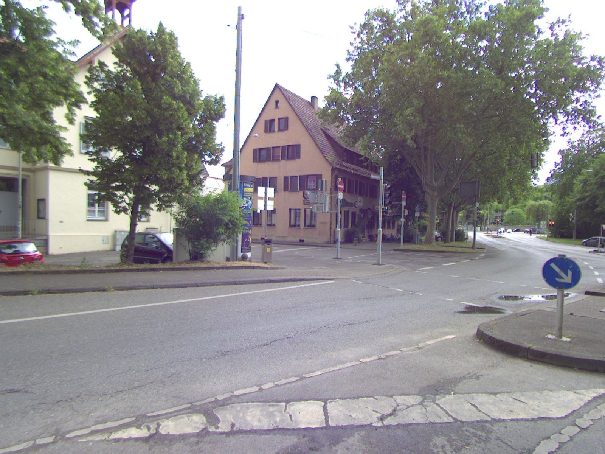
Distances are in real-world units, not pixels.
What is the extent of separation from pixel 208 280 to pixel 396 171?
29705mm

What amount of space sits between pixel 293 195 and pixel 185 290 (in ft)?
87.4

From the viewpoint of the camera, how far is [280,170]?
35.2 metres

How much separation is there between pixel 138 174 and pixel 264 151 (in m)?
25.1

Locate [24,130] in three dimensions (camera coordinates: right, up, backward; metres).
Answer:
(-9.38, 3.13, -12.27)

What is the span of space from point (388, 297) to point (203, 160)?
680 centimetres

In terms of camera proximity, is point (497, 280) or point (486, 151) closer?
point (497, 280)

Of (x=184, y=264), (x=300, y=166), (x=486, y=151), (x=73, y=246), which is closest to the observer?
(x=184, y=264)

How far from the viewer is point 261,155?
3673 centimetres

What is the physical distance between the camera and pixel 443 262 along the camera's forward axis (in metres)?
17.1

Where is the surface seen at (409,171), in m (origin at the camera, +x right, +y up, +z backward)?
(10.32, 5.20, -36.51)

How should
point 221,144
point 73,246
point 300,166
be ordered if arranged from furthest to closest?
point 300,166
point 73,246
point 221,144

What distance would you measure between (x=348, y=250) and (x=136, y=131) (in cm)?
1604

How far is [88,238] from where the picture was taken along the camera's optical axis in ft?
70.5

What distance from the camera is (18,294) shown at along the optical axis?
7.01 meters

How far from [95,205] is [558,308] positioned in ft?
75.3

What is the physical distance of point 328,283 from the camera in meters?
9.91

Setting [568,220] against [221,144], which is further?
[568,220]

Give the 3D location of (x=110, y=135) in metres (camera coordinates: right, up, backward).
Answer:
(-5.23, 2.40, -10.01)

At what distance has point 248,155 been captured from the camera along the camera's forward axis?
122 ft

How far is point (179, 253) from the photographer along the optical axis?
13.4 m

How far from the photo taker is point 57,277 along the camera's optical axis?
328 inches

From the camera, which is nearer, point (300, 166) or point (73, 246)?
point (73, 246)
